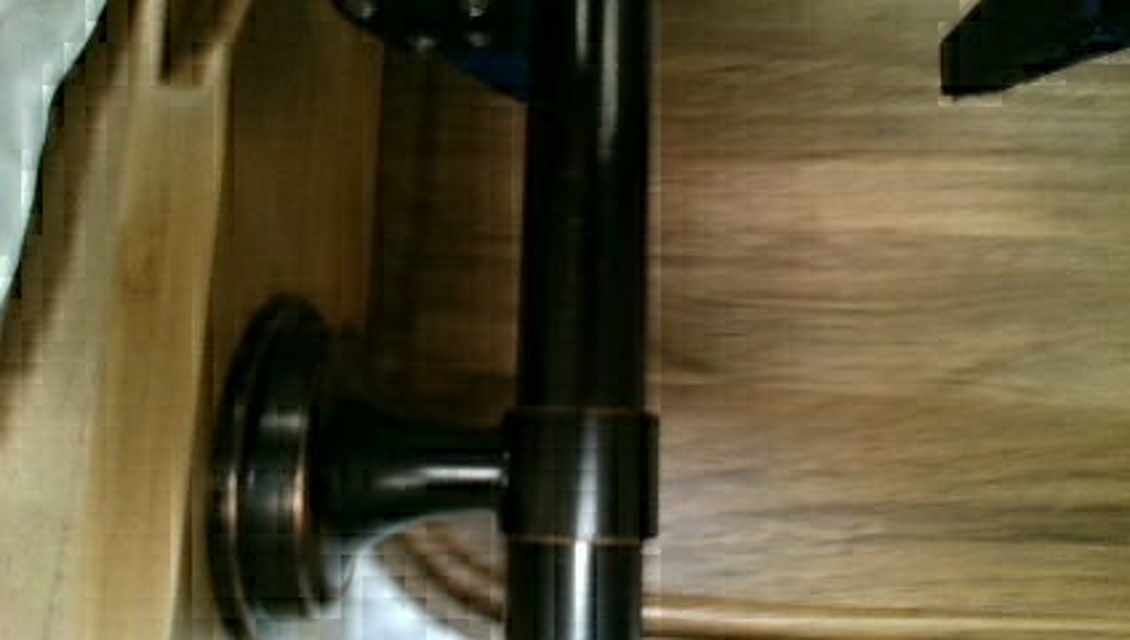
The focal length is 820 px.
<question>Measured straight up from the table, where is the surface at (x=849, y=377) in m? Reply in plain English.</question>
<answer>Its height is 0.000 m.</answer>
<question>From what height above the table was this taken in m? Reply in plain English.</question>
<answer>It's 0.204 m up.</answer>
